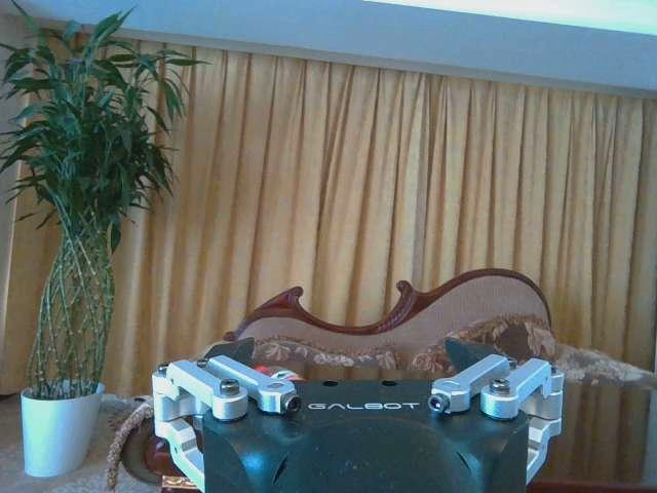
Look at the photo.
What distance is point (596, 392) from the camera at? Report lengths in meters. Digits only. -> 0.87
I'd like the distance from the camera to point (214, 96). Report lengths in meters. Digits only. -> 2.60
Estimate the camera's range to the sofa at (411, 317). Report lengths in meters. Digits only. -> 2.12
